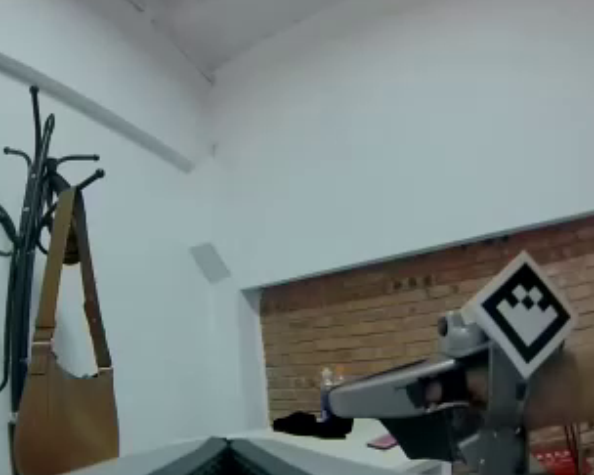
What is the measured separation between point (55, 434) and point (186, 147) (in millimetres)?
1551

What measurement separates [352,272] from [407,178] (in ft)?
1.663

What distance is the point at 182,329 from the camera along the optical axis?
1.254 metres

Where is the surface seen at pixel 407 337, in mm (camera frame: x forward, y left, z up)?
(1294, -514, -432)

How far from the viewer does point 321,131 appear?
5.297 ft

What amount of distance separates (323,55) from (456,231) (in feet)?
4.239

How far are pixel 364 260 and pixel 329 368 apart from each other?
1.798 ft

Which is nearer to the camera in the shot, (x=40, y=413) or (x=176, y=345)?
(x=40, y=413)

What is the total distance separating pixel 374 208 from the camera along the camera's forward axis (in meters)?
1.403

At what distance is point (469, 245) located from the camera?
1.316 m

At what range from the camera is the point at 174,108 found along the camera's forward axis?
5.195 feet

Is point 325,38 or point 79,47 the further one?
point 325,38

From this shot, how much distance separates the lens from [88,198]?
0.973 meters

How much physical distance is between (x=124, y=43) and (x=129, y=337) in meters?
1.508

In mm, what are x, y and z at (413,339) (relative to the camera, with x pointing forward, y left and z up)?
(1283, -539, -437)

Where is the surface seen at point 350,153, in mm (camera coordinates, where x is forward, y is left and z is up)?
(1518, -272, 420)

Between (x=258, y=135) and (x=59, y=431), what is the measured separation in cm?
172.0

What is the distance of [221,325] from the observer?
1.445 metres

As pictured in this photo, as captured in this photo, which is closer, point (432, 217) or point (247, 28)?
point (432, 217)

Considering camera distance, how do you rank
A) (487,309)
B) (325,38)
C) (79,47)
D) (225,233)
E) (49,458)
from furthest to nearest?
(325,38) → (225,233) → (79,47) → (49,458) → (487,309)

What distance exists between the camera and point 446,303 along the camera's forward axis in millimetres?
1280

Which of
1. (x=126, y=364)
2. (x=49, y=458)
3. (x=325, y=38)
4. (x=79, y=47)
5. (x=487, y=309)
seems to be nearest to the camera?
(x=487, y=309)

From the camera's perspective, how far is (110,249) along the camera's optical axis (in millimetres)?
1006
